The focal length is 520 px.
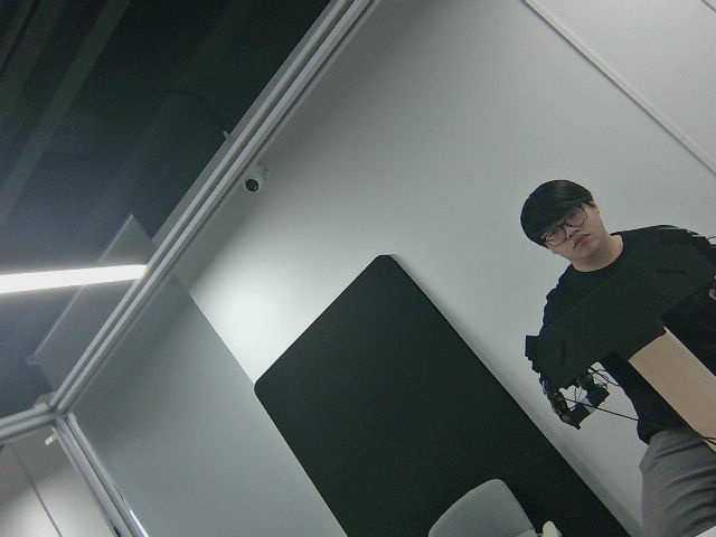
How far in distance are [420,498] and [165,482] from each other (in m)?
1.811

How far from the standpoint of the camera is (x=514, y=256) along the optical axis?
240.3 cm

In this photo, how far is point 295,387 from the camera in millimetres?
2832

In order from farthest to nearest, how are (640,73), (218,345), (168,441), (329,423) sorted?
(168,441) > (218,345) > (329,423) > (640,73)

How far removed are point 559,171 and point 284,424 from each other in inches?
74.90

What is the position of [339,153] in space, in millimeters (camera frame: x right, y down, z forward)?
(-101, -620, 2740)

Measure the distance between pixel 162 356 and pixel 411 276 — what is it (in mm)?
1783

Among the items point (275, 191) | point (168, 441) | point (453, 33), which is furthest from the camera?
point (168, 441)

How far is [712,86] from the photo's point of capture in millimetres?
2044

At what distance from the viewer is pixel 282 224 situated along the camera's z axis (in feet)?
9.572

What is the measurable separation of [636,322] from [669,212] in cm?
132.7

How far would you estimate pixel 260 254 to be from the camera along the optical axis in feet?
9.818

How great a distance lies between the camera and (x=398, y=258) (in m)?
2.638

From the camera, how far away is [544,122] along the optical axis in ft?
7.590

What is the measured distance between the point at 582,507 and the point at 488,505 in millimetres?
393

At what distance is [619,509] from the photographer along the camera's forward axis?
2.259m

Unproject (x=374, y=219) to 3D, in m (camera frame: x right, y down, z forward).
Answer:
(0.080, -0.266, 2.682)

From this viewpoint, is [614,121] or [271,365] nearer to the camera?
[614,121]

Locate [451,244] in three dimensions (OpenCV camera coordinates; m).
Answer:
(0.450, -0.131, 2.522)

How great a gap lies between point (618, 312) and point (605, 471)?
5.037ft

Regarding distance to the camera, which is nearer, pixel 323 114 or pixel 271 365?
pixel 323 114

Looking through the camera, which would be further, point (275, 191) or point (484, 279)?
point (275, 191)

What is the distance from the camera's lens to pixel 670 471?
1.284 m
